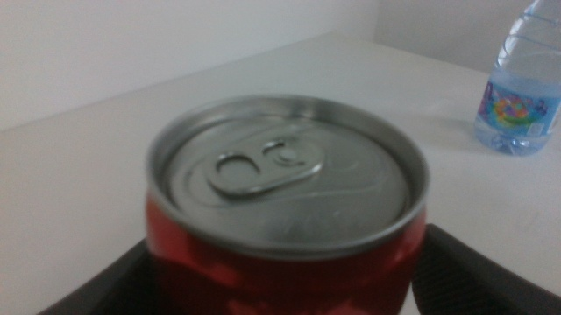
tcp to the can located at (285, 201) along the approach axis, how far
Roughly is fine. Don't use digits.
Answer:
thirteen centimetres
